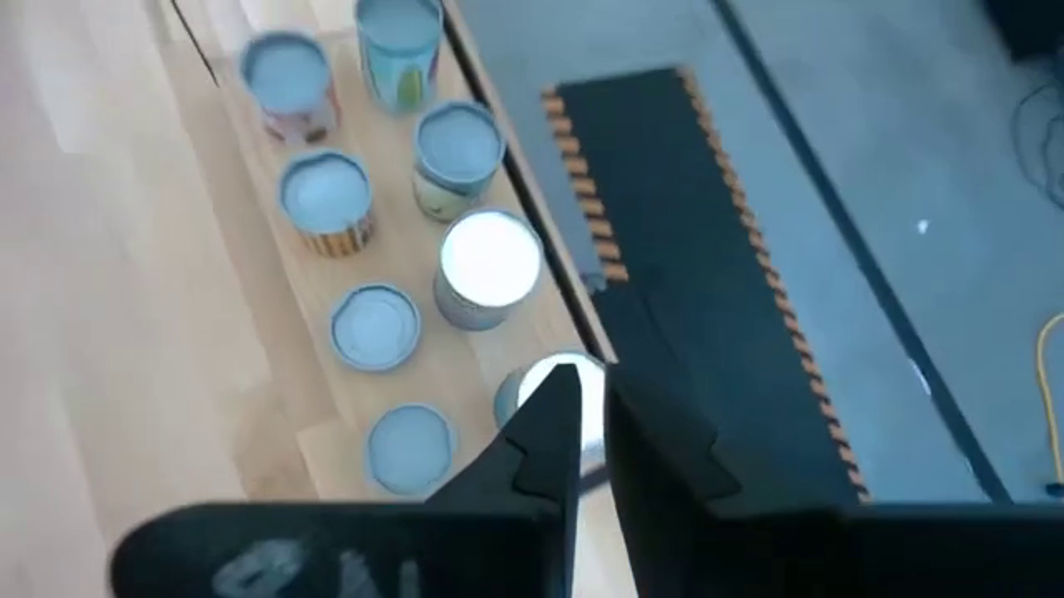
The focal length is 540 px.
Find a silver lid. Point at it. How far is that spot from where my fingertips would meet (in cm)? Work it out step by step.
Where the fingertips would meet: pixel (582, 387), depth ~ 10.9 cm
Silver lid: pixel (374, 331), depth ~ 39.0 cm
Ahead = object depth - fingertip depth = 39.0 - 10.9 = 28.1 cm
Right of the fingertips ~ -12.3 cm
Down from the fingertips ~ 0.7 cm
Total distance = sqrt(ahead**2 + right**2 + down**2) = sqrt(28.1**2 + (-12.3)**2 + 0.7**2) = 30.7 cm
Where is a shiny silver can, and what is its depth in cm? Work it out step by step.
Position in the image: (489, 268)
Opposite edges: (440, 261), (536, 280)
Apparent size = sqrt((536 - 440)**2 + (280 - 261)**2) = 98 px
Actual size ~ 6.3 cm
Distance from the camera = focal length * actual size / apparent size = 540 * 6.3 / 98 = 34.7 cm
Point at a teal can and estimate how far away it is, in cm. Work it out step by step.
Position in the image: (401, 24)
Opposite edges: (361, 56), (438, 56)
Apparent size = 438 - 361 = 77 px
Actual size ~ 5.8 cm
Distance from the camera = focal length * actual size / apparent size = 540 * 5.8 / 77 = 40.7 cm
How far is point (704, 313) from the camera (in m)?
1.474
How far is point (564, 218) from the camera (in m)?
1.469
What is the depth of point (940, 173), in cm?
185.0
